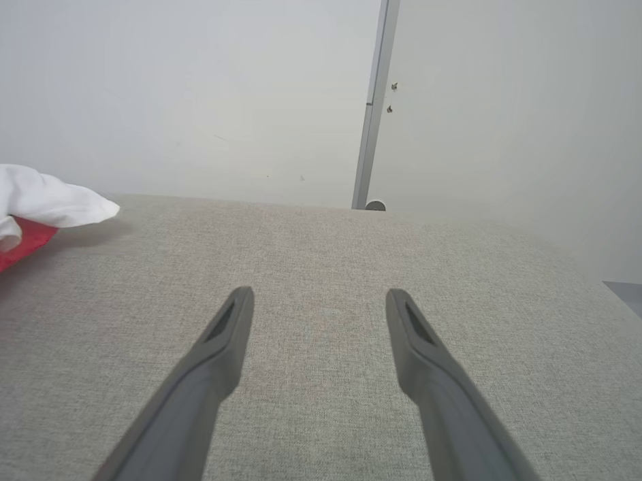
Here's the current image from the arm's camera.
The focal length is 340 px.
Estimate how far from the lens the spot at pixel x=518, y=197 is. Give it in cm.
The depth is 69.8 cm.
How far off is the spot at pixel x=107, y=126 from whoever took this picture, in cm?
About 56.2 cm from the camera.
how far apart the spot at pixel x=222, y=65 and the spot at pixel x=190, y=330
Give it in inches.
Straight line: 18.0 in.
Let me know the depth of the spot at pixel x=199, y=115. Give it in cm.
About 56.0 cm.
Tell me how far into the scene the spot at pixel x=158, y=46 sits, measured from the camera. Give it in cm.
49.9 cm, roughly.
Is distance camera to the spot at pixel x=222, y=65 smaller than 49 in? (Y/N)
Y
